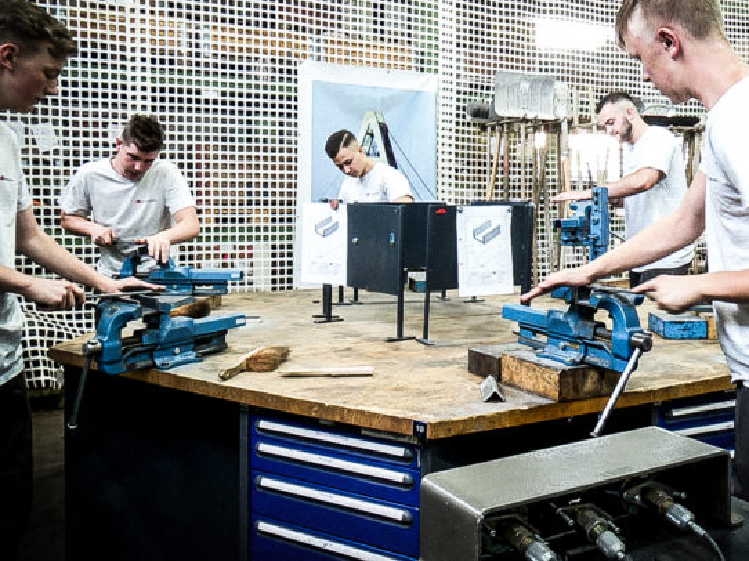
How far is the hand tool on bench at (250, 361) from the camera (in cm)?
219.7
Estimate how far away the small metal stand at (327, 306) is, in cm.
324.8
